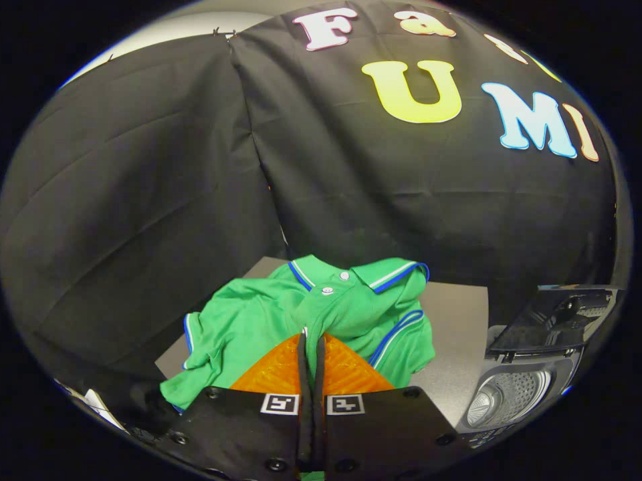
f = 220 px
Q: Which one's further back, the surface at [191, 117] or the grey table at [459, 327]? Use a full sentence.
A: Ranking the surface at [191, 117] and the grey table at [459, 327] by depth, the farther comes out as the surface at [191, 117].
Q: The grey table at [459, 327] is how far from the surface at [165, 364]? Use a full sentence.
A: The real-world distance between the surface at [165, 364] and the grey table at [459, 327] is approximately 40.8 cm.
Q: Is the surface at [465, 312] nearer to the point the photo was taken from than the surface at [198, 376]?
A: No
Q: Would you say the surface at [408, 117] or the surface at [277, 188] is farther from the camera? Use a full sentence.
A: As for the surface at [408, 117] and the surface at [277, 188], the farther away is the surface at [277, 188].
Q: More than 11 cm between the camera and the surface at [165, 364]?
A: Yes
Q: Say the depth of the surface at [334, 96]. Use a full sentence.
A: The z-distance from the camera to the surface at [334, 96] is 56.2 cm.
